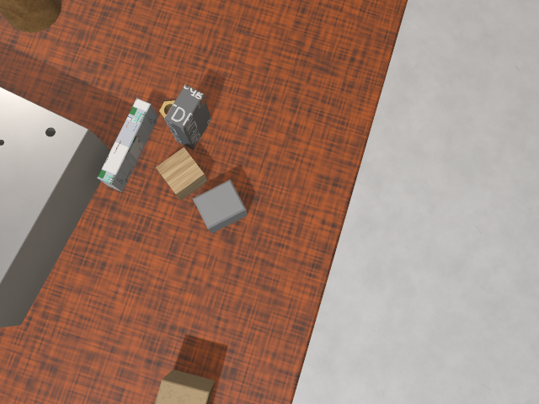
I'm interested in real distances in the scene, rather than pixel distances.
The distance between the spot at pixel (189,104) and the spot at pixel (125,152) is 6.5 cm.
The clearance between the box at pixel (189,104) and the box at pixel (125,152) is 2.3 cm.
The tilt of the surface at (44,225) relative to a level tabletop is 90 degrees.
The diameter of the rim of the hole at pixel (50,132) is 0.7 cm.
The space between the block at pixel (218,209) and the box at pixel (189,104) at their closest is 4.4 cm.
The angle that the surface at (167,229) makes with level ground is 0 degrees.
